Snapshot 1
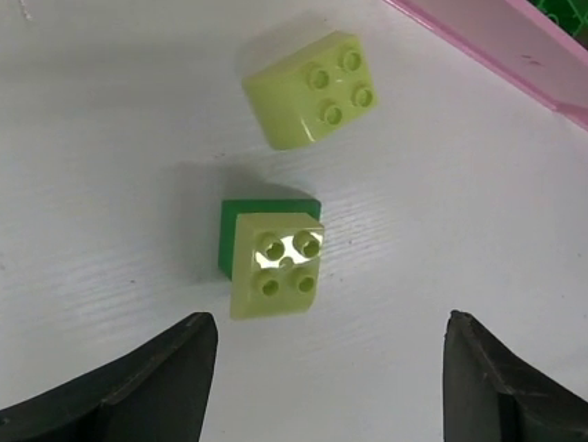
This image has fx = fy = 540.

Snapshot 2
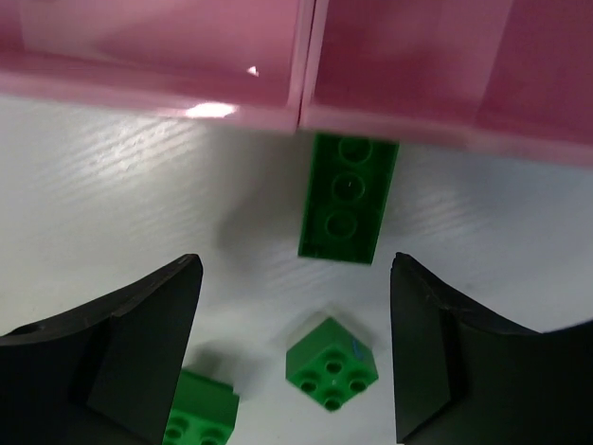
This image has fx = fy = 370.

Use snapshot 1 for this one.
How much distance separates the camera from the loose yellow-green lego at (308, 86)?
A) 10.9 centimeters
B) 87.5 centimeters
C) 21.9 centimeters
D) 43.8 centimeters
C
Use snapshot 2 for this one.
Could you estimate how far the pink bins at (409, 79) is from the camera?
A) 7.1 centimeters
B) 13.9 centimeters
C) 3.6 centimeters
B
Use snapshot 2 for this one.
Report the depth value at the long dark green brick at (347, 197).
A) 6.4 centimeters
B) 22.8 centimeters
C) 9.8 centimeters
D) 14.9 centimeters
D
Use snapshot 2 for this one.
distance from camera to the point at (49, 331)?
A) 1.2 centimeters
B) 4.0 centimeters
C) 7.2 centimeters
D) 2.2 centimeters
C
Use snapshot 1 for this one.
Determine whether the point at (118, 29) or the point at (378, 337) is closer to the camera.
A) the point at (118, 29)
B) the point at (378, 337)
A
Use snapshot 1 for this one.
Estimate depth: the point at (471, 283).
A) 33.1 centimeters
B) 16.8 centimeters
A
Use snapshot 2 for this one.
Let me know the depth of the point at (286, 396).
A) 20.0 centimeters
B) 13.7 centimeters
A
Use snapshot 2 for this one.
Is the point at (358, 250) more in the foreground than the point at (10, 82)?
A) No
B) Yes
A
